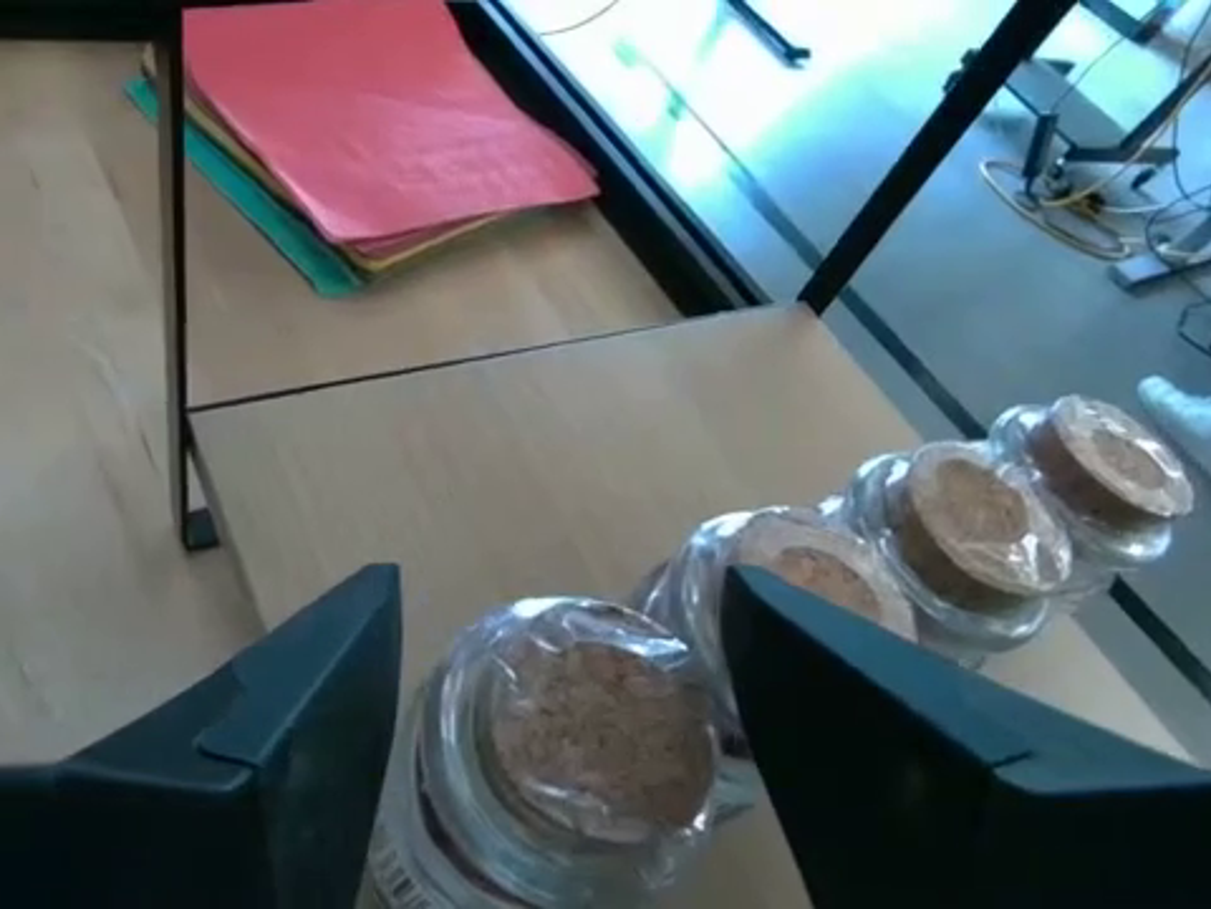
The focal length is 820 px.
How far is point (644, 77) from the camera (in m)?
2.26
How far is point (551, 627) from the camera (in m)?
0.10
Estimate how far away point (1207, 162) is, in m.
2.69
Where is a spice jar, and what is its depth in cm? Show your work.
Pixel: (1111, 475)
Edge pixels: (1061, 400), (1140, 566)
Size in pixels = √((1140 − 1061)² + (566 − 400)²) = 184 px
Real size ≈ 3.5 cm
Depth = focal length × real size ÷ size in pixels = 820 × 3.5 ÷ 184 = 15.6 cm
